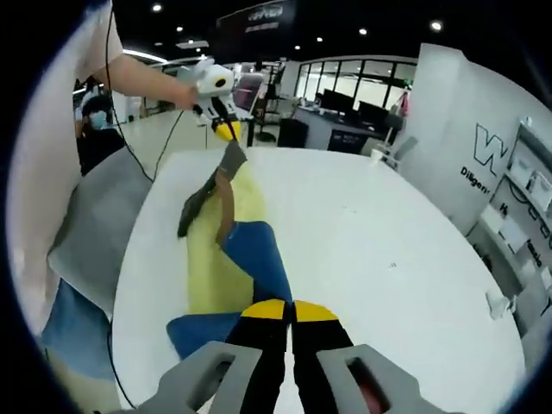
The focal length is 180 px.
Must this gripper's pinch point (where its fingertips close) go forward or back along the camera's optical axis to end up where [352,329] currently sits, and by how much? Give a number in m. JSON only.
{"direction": "forward", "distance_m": 0.124}

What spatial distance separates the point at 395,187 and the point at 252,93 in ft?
2.681

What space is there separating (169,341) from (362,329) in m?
0.315

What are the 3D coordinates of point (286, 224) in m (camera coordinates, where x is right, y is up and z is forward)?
(0.001, -0.022, 0.429)

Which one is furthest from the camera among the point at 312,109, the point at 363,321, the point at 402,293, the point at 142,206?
the point at 312,109

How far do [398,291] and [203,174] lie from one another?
0.644 m

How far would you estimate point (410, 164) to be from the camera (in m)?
2.070

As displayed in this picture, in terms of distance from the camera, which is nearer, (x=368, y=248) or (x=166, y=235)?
(x=166, y=235)

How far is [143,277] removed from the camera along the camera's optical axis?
0.251m

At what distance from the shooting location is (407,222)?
535mm

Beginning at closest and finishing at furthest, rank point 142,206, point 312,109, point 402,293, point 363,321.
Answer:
point 363,321 < point 402,293 < point 142,206 < point 312,109

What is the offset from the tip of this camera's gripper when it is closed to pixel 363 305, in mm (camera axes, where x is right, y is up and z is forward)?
(131, -113, 161)

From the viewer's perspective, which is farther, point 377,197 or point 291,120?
point 291,120

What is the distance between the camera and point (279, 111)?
13.958 feet

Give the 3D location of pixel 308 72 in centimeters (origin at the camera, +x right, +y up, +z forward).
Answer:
(73.8, 486.8, 478.7)

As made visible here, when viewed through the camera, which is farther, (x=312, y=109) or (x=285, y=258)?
(x=312, y=109)

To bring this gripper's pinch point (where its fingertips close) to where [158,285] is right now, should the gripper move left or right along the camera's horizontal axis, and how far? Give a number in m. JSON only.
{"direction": "left", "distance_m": 0.240}

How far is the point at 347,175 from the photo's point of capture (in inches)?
28.41

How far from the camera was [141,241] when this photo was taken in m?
0.309

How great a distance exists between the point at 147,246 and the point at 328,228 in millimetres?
425

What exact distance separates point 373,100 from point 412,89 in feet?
5.426

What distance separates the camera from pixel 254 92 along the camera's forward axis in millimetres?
717

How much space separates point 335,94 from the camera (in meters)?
2.415

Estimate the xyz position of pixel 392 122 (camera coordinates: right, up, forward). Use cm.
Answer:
(147.1, 128.9, 201.0)

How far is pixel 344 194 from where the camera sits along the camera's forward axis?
59.1cm

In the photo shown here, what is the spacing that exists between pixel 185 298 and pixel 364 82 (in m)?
4.806

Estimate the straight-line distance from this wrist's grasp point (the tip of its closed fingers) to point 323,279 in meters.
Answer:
0.218
